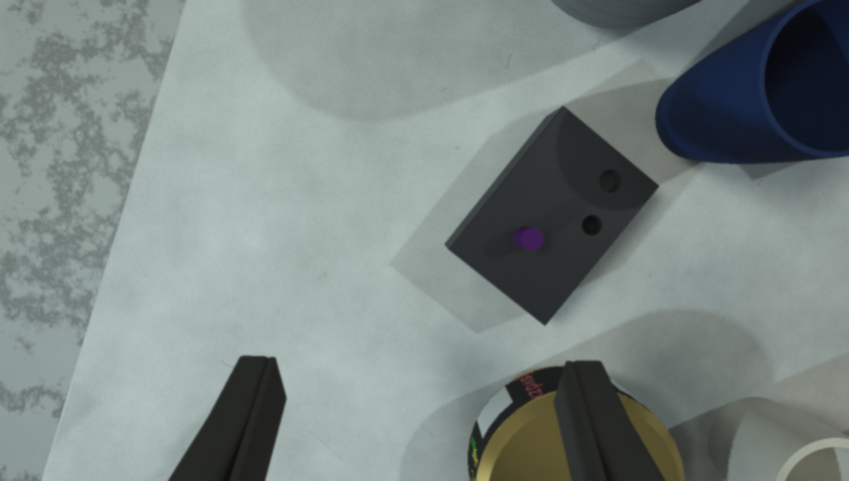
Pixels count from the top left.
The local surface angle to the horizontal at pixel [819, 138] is 88 degrees.
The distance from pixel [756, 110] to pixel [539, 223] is 3.1 inches.
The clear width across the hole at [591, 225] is 0.3 inches.
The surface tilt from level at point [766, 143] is 90 degrees.
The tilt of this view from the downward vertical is 5 degrees.
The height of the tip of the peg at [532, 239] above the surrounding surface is 0.5 inches.
